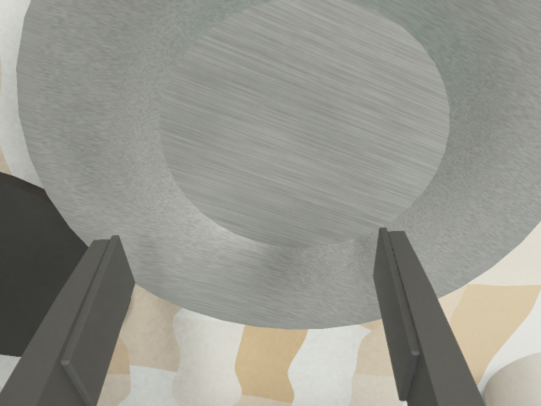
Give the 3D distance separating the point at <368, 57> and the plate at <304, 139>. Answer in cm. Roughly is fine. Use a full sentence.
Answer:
The point at <368, 57> and the plate at <304, 139> are 3 cm apart.
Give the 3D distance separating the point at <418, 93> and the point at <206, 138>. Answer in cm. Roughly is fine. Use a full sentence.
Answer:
The point at <418, 93> and the point at <206, 138> are 6 cm apart.
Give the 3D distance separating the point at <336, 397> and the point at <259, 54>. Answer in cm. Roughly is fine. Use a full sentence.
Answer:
The point at <336, 397> and the point at <259, 54> are 17 cm apart.
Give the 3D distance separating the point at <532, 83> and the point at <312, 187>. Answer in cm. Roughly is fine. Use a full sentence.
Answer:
The point at <532, 83> and the point at <312, 187> are 6 cm apart.
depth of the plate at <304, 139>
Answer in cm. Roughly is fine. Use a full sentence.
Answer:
Measured from the camera, the plate at <304, 139> is 13 cm away.
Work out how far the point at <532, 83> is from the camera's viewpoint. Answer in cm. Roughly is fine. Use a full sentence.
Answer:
The point at <532, 83> appears at a camera distance of 11 cm.
